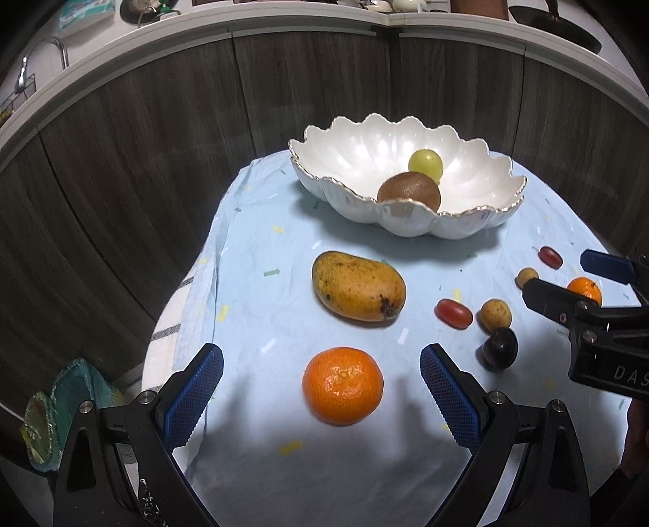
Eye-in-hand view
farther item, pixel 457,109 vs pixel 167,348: pixel 457,109
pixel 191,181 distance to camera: 16.6 inches
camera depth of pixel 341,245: 9.2 inches
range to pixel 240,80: 13.8 inches
